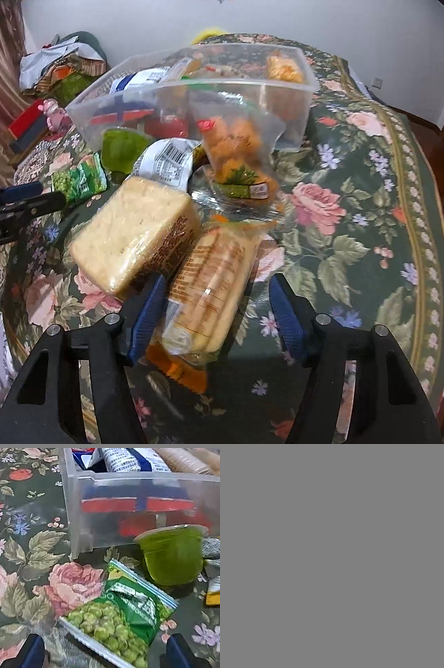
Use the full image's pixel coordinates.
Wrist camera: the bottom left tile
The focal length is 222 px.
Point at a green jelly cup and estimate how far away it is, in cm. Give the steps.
Pixel: (169, 556)
Edges: (169, 526), (178, 586)
Size in the image = √((178 − 169)² + (586 − 526)²) = 61 px
Real size ≈ 4.3 cm
Distance from the camera = focal length × real size ÷ size in the image = 222 × 4.3 ÷ 61 = 15.6 cm
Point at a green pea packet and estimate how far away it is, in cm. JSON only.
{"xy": [120, 623], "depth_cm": 12.5}
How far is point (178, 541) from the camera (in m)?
0.14
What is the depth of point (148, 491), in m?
0.14
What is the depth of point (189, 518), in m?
0.17
